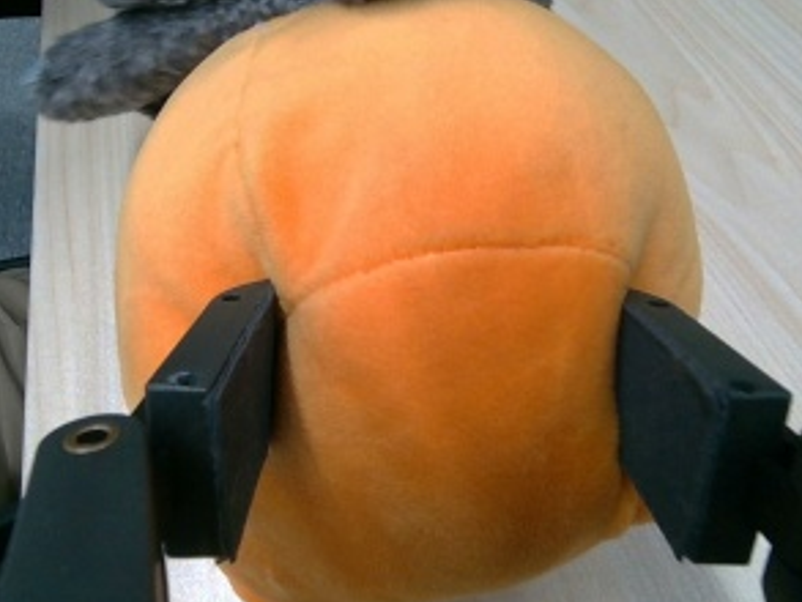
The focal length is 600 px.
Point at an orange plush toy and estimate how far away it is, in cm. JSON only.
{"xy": [409, 157], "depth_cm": 8.2}
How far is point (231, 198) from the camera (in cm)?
9.0
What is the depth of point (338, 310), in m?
0.079
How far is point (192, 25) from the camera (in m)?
0.146
